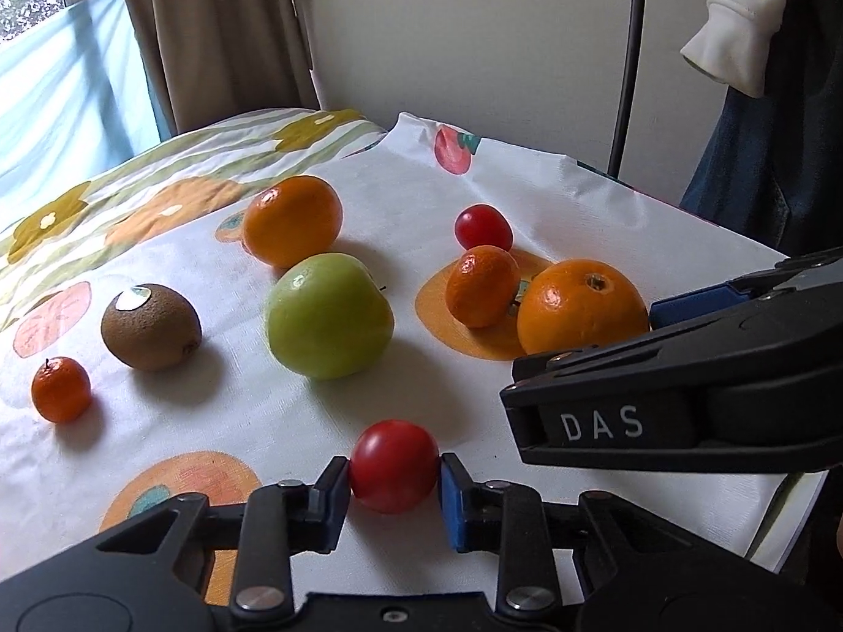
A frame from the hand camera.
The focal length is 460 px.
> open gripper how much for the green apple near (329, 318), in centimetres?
5.2 cm
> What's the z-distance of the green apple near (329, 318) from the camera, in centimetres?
17.9 cm
